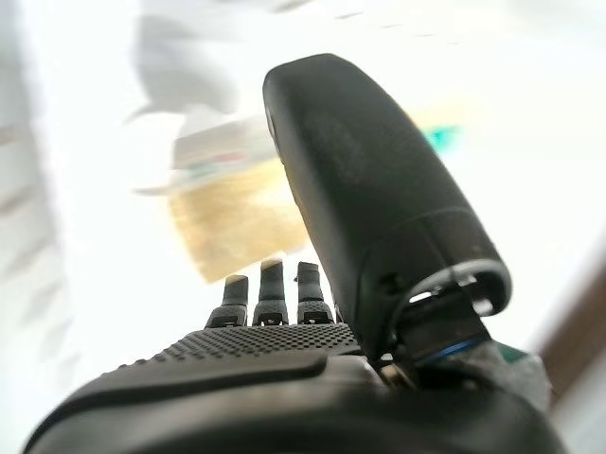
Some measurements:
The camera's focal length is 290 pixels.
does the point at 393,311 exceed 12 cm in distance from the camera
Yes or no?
no
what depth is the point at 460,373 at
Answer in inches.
2
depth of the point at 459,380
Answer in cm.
5
